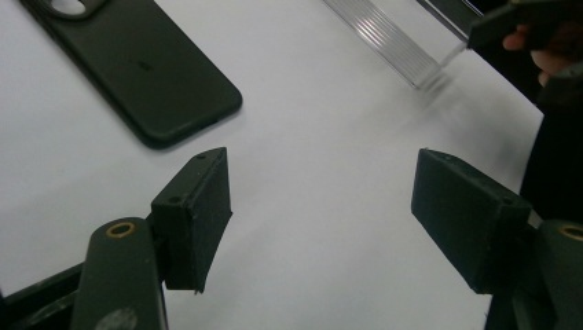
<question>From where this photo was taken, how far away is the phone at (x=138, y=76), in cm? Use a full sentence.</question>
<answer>The estimated depth of the phone at (x=138, y=76) from the camera is 18.8 cm.</answer>
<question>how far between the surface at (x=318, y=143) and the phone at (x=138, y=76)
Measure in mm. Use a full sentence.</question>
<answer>The distance from the surface at (x=318, y=143) to the phone at (x=138, y=76) is 134 mm.</answer>
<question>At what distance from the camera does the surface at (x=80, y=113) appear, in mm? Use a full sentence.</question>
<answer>The distance between the lens and the surface at (x=80, y=113) is 171 mm.</answer>
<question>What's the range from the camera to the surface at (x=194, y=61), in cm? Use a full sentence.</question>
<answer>Looking through the camera, the surface at (x=194, y=61) is about 21.3 cm away.</answer>
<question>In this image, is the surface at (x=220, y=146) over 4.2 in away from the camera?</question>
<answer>Yes.</answer>
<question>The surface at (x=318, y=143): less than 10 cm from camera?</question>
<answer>No.</answer>
